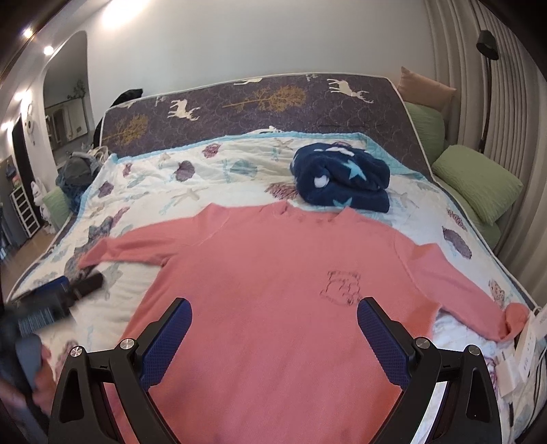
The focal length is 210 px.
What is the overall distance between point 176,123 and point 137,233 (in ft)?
2.89

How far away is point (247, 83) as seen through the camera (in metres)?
0.96

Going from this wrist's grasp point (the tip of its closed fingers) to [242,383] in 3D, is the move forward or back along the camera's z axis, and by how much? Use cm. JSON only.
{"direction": "forward", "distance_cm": 2.6}

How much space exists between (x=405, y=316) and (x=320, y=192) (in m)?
0.27

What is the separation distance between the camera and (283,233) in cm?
32.8

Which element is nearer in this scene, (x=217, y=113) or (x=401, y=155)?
(x=401, y=155)

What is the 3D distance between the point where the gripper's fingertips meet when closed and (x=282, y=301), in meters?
0.10

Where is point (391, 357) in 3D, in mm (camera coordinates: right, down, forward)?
(47, 48, 65)

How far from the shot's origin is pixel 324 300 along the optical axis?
225 mm

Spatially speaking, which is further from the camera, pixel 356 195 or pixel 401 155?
pixel 401 155

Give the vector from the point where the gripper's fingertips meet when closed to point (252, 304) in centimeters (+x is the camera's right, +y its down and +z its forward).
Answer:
(-2.6, 3.7, 9.8)

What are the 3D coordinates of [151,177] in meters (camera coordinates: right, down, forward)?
(-0.551, -0.274, 0.800)

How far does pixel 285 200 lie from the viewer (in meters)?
0.39

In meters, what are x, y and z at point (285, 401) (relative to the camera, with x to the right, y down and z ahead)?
(0.010, 0.139, 0.140)

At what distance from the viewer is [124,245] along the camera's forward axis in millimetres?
347

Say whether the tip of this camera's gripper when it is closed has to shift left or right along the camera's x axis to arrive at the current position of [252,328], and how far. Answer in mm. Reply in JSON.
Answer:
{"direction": "left", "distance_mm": 24}

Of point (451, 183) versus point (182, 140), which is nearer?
point (451, 183)

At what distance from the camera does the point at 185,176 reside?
0.76 m

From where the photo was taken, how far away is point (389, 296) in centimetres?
21.7

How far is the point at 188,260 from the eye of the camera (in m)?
0.29

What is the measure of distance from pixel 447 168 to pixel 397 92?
532 mm

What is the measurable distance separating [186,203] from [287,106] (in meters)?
0.78

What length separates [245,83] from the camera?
3.159 feet

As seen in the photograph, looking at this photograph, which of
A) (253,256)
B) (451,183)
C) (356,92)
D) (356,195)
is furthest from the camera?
(356,92)

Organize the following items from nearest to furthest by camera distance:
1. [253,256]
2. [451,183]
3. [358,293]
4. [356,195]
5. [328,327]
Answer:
1. [328,327]
2. [358,293]
3. [253,256]
4. [356,195]
5. [451,183]

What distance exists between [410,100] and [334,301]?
130.3cm

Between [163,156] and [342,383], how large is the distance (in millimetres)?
1069
